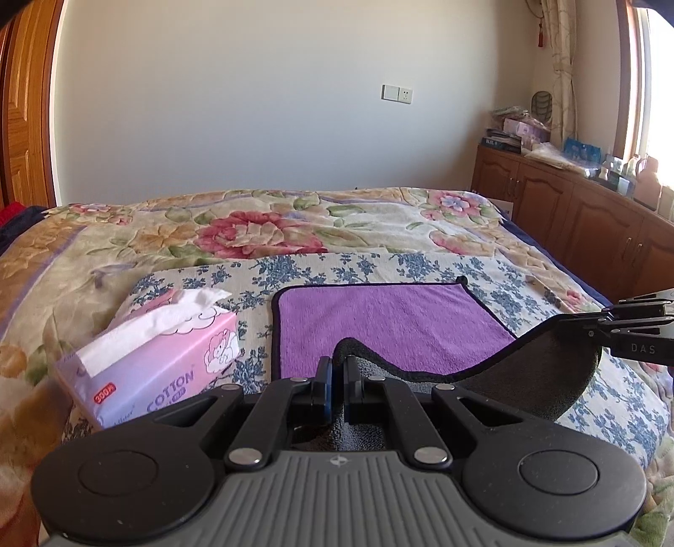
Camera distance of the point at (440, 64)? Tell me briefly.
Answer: About 133.0 cm from the camera.
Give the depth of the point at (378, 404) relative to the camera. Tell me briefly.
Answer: It's about 9.4 cm away.
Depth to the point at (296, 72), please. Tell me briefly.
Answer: It's roughly 123.4 cm from the lens.
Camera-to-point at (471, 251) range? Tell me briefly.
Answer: 64.2 cm, roughly.
